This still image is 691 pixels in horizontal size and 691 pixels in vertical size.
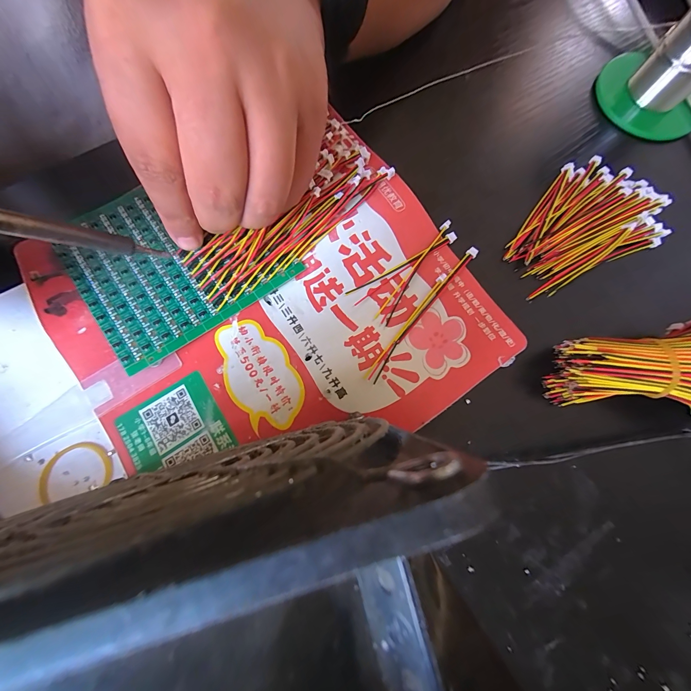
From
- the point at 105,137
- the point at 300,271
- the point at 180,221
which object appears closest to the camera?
the point at 180,221

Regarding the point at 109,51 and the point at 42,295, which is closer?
the point at 109,51

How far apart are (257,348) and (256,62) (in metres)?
0.111

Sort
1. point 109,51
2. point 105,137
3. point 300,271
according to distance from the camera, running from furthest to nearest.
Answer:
point 105,137 → point 300,271 → point 109,51

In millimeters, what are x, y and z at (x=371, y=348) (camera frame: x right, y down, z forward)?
(13, 1, 155)

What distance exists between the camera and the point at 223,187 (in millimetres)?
117

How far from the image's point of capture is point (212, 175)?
0.113m

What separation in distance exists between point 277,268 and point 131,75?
0.086m

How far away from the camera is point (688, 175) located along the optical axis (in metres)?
0.202

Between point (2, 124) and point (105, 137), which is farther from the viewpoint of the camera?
point (105, 137)

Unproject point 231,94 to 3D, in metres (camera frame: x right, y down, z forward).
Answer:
(-0.037, -0.083, 0.101)

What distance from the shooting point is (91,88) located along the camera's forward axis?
0.196m

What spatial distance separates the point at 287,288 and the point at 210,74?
89 millimetres

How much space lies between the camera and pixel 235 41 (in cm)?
9.4

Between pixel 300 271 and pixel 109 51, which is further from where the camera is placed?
pixel 300 271

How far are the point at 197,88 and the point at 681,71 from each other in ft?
0.865

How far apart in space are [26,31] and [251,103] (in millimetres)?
179

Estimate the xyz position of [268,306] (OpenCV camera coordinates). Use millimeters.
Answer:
(-41, -21, 163)

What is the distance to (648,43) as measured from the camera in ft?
0.685

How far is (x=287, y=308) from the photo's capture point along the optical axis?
0.164 metres

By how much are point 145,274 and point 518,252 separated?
202mm

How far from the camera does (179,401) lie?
15.0cm

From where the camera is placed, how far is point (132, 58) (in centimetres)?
9.4
